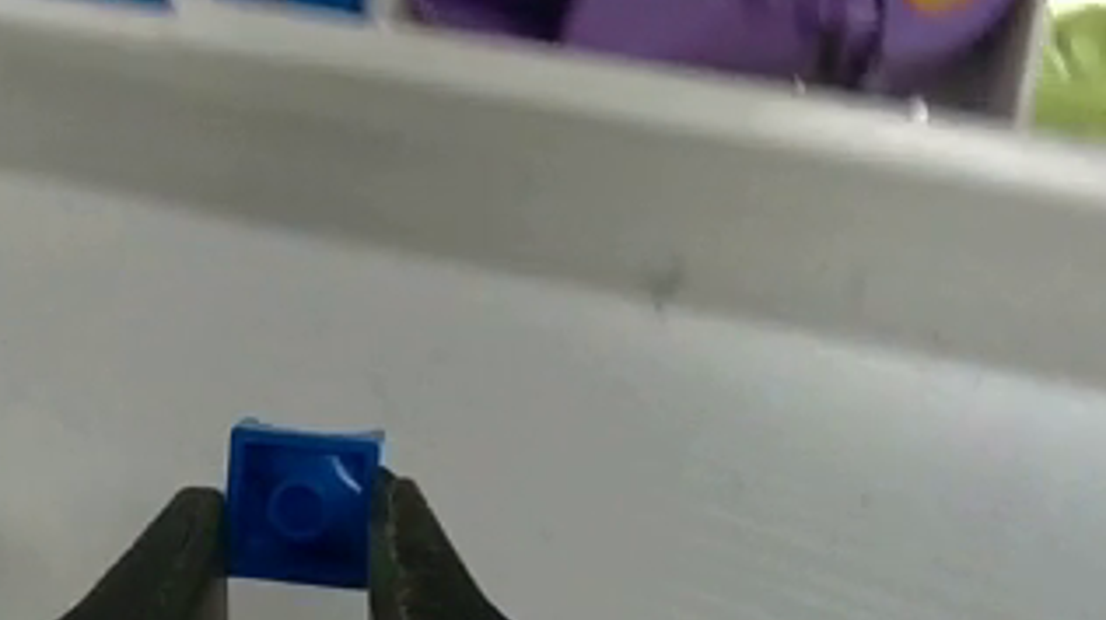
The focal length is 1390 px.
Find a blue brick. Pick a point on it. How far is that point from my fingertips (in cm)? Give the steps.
Where the fingertips would meet: at (301, 515), depth ≈ 14.9 cm
Blue brick: at (299, 485), depth ≈ 14.4 cm
Forward = object depth − fingertip depth = 14.4 − 14.9 = -0.5 cm
Right of the fingertips ≈ 0.0 cm
Down from the fingertips ≈ -0.4 cm
Distance = √(forward² + right² + down²) = √((-0.5)² + 0.0² + (-0.4)²) = 0.6 cm
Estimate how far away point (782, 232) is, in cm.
22.2
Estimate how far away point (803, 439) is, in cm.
21.8
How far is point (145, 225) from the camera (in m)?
0.243
